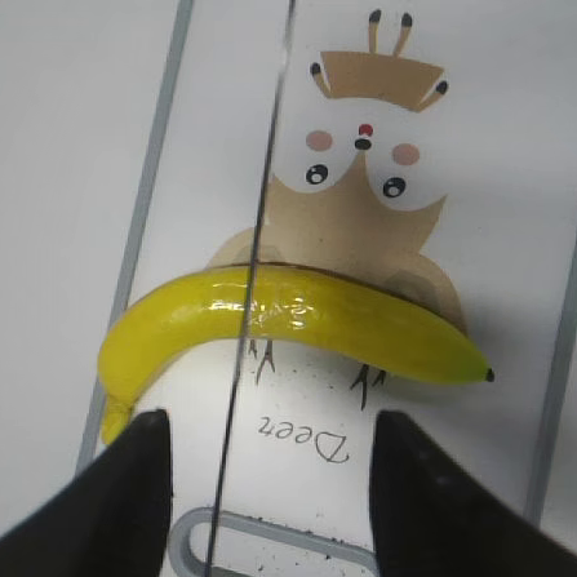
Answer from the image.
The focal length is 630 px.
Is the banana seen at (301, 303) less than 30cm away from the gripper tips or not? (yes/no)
Yes
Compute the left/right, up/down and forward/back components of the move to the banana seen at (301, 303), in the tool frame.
Right by 1.6cm / down by 3.2cm / forward by 16.3cm
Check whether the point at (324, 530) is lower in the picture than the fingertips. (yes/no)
Yes
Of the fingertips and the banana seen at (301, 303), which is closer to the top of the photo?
The banana seen at (301, 303)
